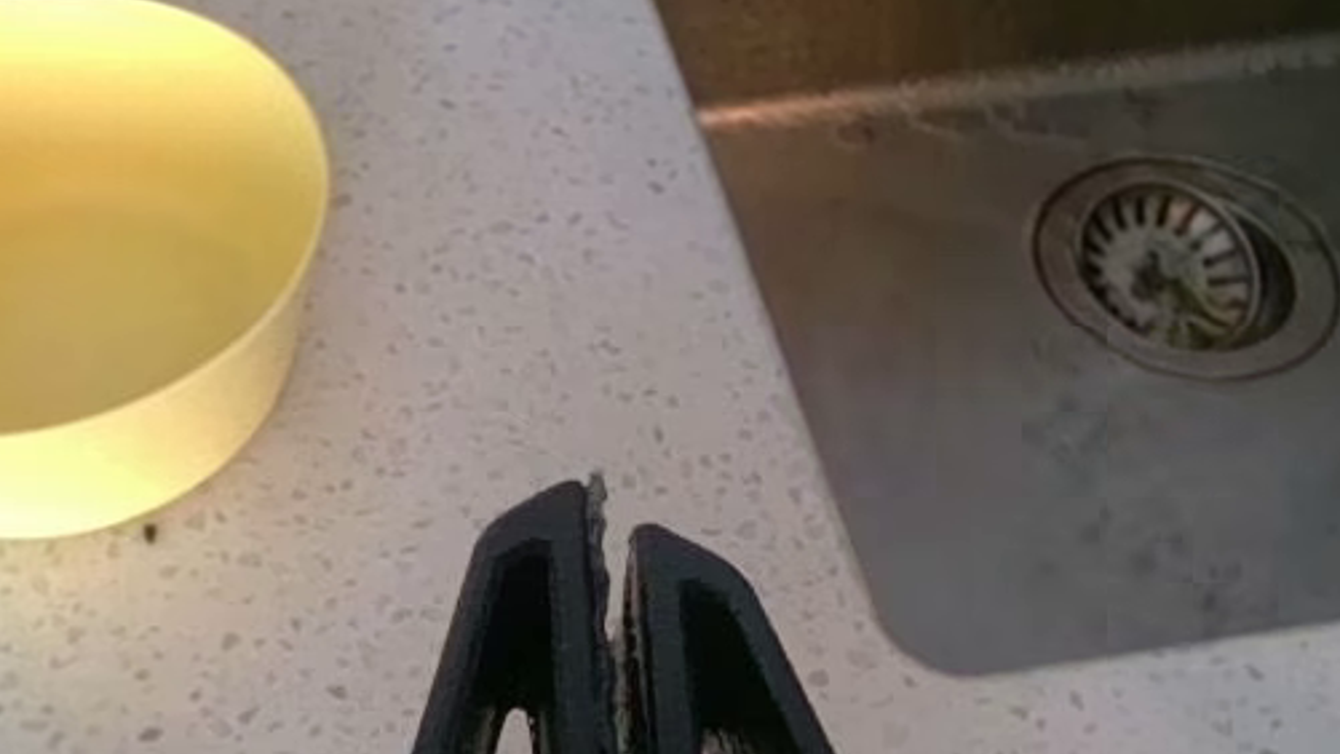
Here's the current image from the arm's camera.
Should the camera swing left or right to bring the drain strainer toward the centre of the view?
right
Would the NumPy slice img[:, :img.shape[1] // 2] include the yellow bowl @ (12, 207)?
yes
